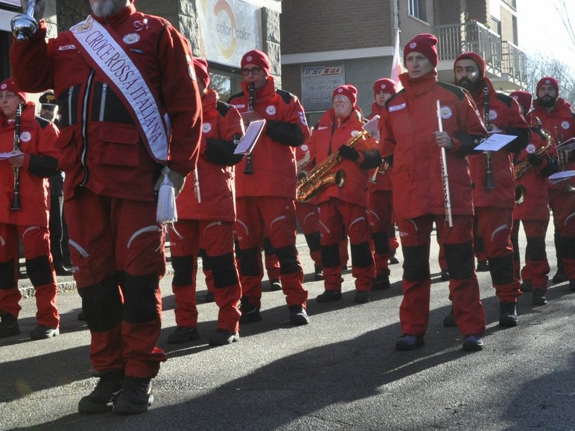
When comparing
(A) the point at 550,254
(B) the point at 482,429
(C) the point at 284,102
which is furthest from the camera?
(A) the point at 550,254

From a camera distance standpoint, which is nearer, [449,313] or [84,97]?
[84,97]

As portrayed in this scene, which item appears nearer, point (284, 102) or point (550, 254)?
point (284, 102)

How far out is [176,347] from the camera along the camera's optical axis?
24.2 feet

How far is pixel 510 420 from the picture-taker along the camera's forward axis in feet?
15.8

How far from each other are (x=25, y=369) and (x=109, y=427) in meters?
1.86

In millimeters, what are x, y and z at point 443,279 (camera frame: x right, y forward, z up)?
(1797, 12022, -736)

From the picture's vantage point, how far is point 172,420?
5.02 m

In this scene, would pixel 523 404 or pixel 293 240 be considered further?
pixel 293 240

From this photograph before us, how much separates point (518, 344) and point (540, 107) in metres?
4.34

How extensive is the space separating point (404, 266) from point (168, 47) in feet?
8.33

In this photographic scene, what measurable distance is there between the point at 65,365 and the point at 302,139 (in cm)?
271

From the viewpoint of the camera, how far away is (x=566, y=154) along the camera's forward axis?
33.7 feet

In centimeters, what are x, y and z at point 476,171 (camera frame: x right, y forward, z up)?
(156, 861, 36)

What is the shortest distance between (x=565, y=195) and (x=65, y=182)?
655cm

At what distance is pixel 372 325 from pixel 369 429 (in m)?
3.58

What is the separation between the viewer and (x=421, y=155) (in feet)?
23.2

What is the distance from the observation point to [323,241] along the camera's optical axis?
36.3 ft

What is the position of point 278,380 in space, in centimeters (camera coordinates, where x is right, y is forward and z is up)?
(-5, 598, -93)

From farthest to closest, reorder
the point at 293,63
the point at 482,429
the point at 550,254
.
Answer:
1. the point at 293,63
2. the point at 550,254
3. the point at 482,429

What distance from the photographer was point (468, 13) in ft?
130

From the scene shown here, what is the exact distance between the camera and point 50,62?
210 inches

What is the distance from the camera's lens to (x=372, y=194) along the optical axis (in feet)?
39.3
